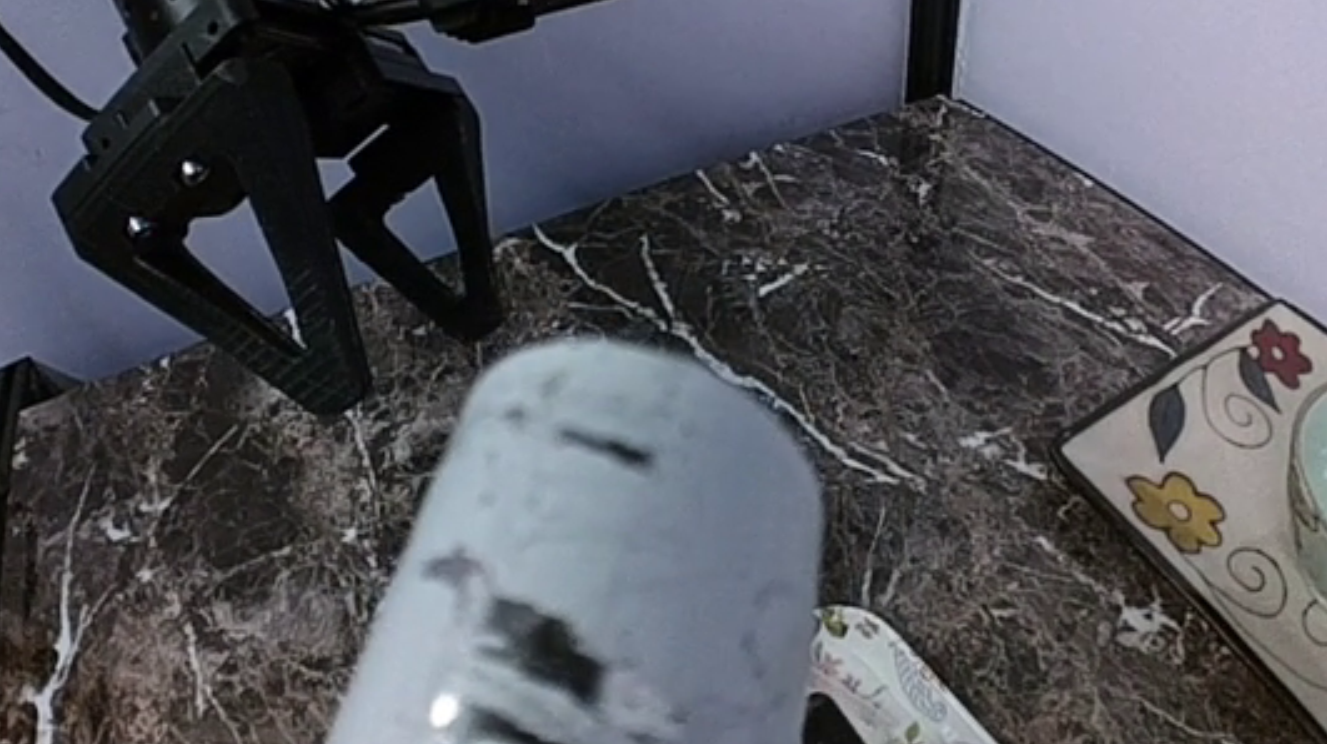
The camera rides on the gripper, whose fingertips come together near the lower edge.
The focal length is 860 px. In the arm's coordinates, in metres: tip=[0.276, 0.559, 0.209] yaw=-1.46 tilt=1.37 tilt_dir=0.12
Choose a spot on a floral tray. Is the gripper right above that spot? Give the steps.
Floral tray: pixel (1188, 458)
Where the gripper would land: (637, 734)
Gap right in the picture: about 0.243 m
Gap up in the picture: about 0.176 m
Picture right, in the arm's axes = (cos(yaw), sin(yaw)) = (cos(-1.46), sin(-1.46)) = (0.111, -0.994)
Picture up, in the arm's axes = (-sin(yaw), cos(yaw)) = (0.994, 0.111)
Move = gap right * picture right + gap up * picture up = 0.243 * (0.111, -0.994) + 0.176 * (0.994, 0.111) = (0.202, -0.222) m
Target = tip + move = (0.276, 0.559) + (0.202, -0.222) = (0.478, 0.337) m
Length of the move = sqrt(0.202^2 + (-0.222)^2) = 0.300 m
Lined up (within 0.02 m)? 0.300 >= 0.02, so no
